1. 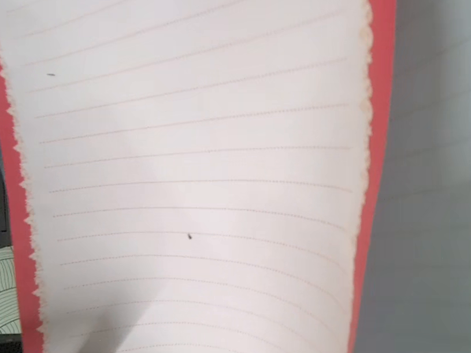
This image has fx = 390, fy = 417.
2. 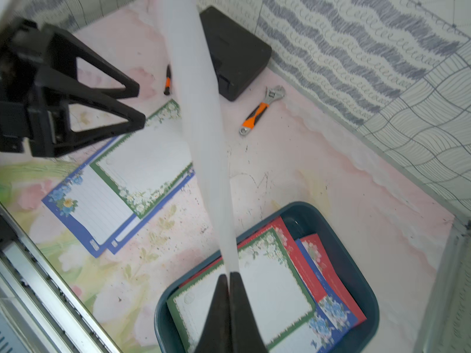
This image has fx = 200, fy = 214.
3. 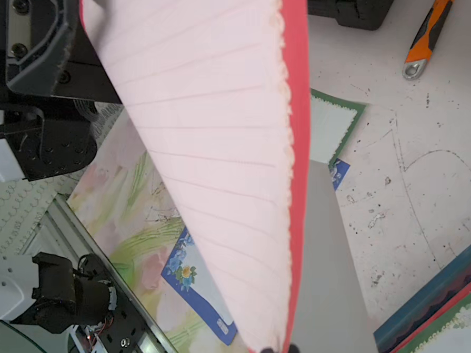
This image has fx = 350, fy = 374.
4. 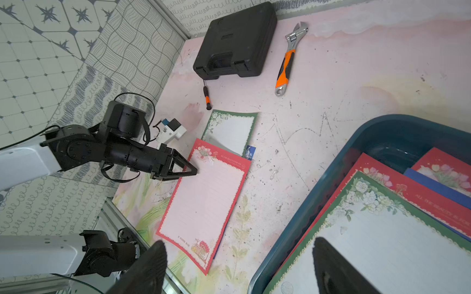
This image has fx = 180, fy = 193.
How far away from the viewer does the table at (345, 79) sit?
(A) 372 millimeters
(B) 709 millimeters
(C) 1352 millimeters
A
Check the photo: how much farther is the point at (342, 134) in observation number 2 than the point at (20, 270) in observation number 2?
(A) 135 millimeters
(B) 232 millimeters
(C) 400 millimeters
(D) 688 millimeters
B
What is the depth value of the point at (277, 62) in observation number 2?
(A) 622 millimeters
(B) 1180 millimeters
A
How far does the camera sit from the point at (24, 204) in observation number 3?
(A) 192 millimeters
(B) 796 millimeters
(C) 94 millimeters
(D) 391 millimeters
B
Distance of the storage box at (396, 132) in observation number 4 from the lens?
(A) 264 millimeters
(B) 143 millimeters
A
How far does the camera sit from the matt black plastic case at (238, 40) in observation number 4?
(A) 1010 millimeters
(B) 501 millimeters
B
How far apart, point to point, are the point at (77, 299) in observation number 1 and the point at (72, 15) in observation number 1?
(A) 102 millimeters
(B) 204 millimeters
A
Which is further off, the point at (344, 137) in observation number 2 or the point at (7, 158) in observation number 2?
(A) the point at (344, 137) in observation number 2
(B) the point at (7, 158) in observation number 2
A
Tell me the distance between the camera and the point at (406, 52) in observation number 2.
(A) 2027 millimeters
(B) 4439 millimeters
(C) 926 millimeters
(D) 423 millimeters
D
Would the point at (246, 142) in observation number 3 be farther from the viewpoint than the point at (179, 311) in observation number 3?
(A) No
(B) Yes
A
